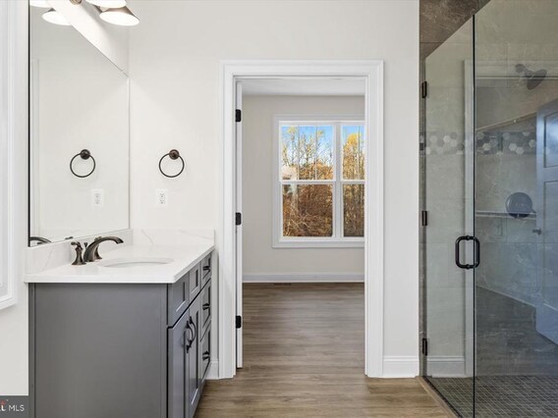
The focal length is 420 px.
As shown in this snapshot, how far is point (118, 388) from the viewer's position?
169 cm

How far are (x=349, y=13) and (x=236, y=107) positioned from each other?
99 centimetres

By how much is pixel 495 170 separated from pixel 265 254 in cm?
436

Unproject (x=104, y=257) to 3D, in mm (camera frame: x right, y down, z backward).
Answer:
(-944, 263, -2288)

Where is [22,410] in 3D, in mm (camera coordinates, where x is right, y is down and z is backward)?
(-1001, 787, -1645)

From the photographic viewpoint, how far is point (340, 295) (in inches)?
208

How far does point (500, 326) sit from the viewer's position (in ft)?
6.61

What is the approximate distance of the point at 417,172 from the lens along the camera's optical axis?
2.90 metres

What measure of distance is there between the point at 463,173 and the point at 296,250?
13.1 ft

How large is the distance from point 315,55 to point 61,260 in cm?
201

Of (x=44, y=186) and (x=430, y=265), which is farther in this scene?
(x=430, y=265)

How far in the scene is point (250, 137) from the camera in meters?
6.09

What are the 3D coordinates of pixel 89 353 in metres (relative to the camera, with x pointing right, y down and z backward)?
(-0.76, 0.58, -1.70)

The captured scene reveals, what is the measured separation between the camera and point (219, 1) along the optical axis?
2.86 metres

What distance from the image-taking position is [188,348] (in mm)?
2002

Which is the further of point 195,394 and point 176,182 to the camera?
point 176,182

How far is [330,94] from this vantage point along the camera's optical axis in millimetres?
6019

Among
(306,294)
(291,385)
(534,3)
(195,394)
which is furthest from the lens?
(306,294)

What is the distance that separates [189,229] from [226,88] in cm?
98

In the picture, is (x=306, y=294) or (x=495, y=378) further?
(x=306, y=294)

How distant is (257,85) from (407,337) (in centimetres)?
376

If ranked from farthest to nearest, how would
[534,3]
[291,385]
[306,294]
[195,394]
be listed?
[306,294] > [291,385] > [195,394] > [534,3]

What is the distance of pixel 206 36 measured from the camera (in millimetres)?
2861
